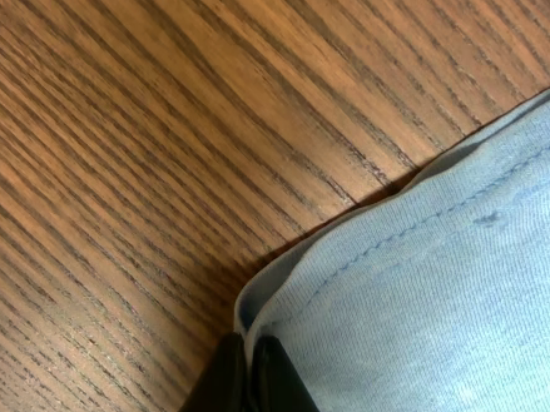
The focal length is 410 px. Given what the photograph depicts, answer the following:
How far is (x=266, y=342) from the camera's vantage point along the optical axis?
8.7 cm

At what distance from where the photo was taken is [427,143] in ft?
0.31

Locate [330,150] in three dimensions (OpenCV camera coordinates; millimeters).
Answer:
(12, -12, 92)

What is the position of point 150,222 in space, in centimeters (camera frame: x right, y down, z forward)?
(-2.9, 0.4, 9.2)

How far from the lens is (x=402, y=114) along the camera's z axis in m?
0.09

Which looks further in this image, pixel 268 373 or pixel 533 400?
pixel 533 400

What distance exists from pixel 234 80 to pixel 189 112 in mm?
12

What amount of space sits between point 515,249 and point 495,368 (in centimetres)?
2.8

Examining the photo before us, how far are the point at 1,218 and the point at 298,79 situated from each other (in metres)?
0.07

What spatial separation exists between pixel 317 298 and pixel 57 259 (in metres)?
0.06

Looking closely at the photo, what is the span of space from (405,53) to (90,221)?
0.08 m

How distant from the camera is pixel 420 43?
91mm

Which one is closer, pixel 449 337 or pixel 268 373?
pixel 268 373

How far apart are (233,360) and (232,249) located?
25 mm

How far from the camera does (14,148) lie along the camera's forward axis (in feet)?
0.29

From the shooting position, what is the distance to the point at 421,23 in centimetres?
9.0

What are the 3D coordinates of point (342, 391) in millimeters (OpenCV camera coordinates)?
(16, 43, 95)

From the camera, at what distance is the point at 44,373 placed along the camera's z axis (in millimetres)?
95

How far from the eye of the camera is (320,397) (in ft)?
0.31

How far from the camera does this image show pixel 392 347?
9.4 centimetres

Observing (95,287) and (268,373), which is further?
(95,287)
